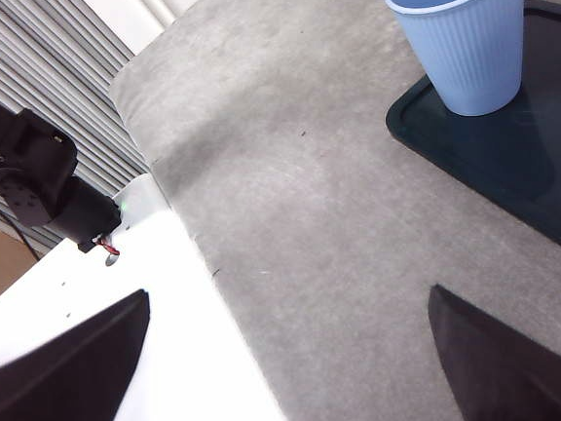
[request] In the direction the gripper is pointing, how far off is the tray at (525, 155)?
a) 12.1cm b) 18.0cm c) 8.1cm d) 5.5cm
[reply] b) 18.0cm
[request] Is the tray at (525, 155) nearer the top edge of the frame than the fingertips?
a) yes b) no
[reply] a) yes
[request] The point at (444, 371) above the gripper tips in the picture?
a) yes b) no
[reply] b) no
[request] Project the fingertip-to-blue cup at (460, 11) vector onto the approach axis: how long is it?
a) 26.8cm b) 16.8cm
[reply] b) 16.8cm
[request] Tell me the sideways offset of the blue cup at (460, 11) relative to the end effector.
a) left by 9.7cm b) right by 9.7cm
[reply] b) right by 9.7cm
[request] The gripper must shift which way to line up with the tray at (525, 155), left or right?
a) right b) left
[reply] a) right
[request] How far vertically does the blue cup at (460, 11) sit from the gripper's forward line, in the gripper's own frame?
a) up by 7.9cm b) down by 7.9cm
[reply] a) up by 7.9cm
